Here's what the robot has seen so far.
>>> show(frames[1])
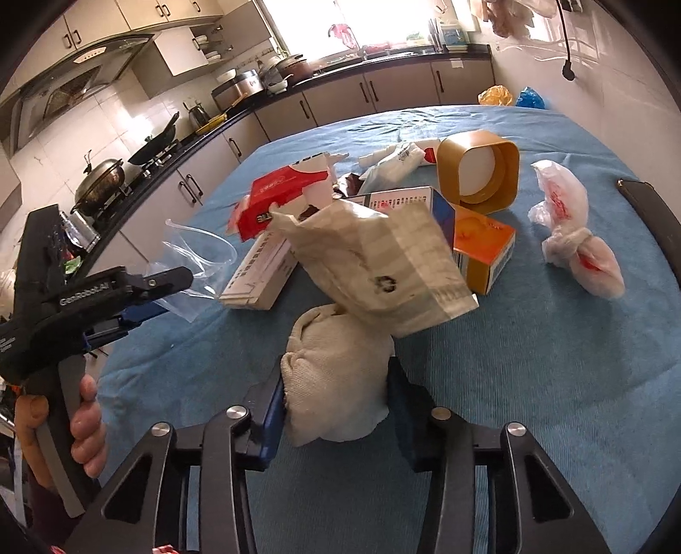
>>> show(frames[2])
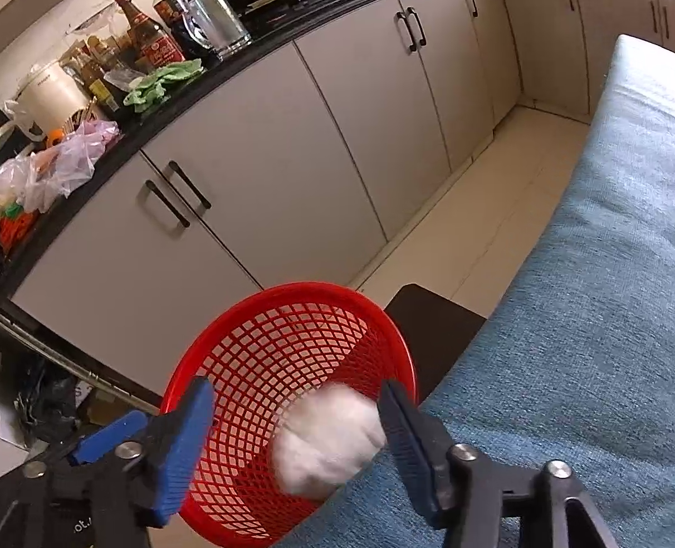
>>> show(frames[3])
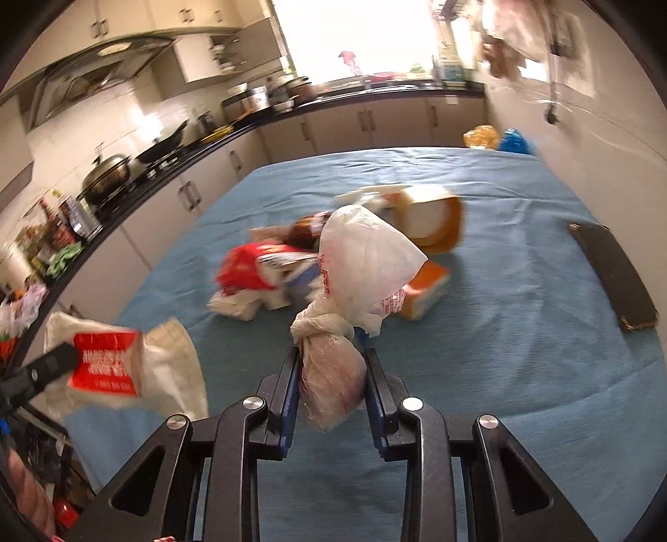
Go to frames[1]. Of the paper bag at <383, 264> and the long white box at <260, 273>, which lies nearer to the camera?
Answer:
The closer one is the paper bag.
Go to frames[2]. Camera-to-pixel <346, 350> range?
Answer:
About 0.299 m.
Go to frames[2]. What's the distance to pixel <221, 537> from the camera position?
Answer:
Depth: 0.156 m.
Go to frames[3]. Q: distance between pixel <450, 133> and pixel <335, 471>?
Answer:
Close to 1.537 m.
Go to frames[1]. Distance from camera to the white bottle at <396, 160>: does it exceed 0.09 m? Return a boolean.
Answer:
True
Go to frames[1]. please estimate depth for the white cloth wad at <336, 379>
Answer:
The white cloth wad at <336, 379> sits about 0.096 m away.
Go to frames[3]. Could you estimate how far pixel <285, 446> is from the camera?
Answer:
I'd estimate 0.066 m.
